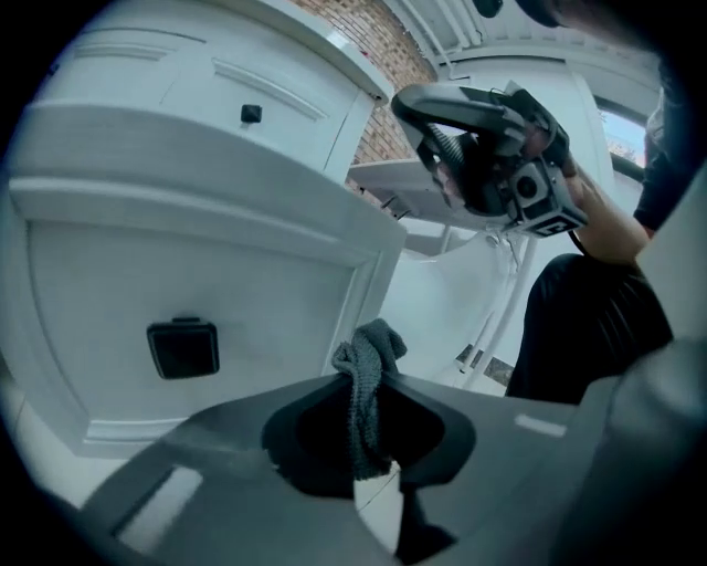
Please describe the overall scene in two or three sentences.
The view shows an indoor space with white panelled furniture on the left and a brick wall behind it. A gripper in the foreground is beside a grey textured cloth, while a person in dark clothing on the right has a second gripper device at the hand. The image is a wide-angle view with dark, rounded corners.
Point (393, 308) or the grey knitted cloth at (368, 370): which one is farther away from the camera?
point (393, 308)
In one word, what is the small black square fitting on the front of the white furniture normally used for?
Opening
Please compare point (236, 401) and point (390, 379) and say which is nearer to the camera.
point (236, 401)
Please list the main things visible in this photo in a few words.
White furniture, cloth, two grippers, person, brick wall
